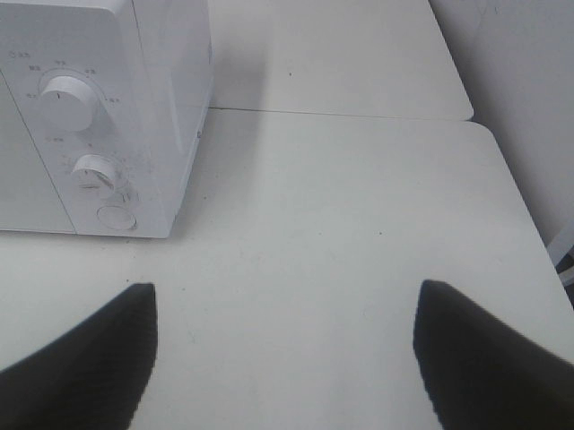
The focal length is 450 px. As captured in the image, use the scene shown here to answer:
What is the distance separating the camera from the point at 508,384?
78 mm

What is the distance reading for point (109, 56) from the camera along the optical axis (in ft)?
1.006

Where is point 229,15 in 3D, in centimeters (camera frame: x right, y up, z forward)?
(-10.6, 33.8, 83.3)

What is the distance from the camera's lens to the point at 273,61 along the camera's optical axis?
0.732 m

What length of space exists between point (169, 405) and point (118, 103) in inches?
9.48

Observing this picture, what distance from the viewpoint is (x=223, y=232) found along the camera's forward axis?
1.594 feet

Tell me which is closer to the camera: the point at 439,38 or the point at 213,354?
the point at 213,354

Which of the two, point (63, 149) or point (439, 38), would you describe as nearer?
point (63, 149)

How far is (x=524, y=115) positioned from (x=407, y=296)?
32.1 cm

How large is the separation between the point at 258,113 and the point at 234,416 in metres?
0.404

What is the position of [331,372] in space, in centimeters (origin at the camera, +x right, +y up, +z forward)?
(3.9, -15.0, 38.7)

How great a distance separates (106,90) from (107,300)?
205 millimetres

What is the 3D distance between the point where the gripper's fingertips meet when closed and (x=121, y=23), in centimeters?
25.1

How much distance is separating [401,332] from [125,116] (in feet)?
0.998

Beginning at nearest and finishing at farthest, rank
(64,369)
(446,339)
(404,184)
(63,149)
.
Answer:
(64,369) < (446,339) < (63,149) < (404,184)

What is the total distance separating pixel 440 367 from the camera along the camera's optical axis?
0.106 metres

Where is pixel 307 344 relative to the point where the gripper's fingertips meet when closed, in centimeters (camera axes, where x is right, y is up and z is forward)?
(1.9, -10.0, 28.3)

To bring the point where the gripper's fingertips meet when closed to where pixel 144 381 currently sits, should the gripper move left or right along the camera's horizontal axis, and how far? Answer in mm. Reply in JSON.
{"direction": "left", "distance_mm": 35}

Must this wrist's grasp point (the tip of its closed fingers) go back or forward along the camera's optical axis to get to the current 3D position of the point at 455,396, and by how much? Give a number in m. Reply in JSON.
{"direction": "back", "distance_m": 0.021}

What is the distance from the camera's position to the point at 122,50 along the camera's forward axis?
0.997 ft

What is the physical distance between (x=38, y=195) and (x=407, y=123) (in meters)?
0.468

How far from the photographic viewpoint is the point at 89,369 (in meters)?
0.081

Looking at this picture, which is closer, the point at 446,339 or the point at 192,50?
the point at 446,339

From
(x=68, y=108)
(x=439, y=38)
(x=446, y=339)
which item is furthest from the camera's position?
(x=439, y=38)

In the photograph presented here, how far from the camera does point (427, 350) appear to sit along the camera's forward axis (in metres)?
0.113

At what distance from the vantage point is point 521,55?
607 millimetres

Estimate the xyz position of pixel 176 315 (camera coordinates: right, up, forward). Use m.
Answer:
(-0.102, -0.109, 0.416)
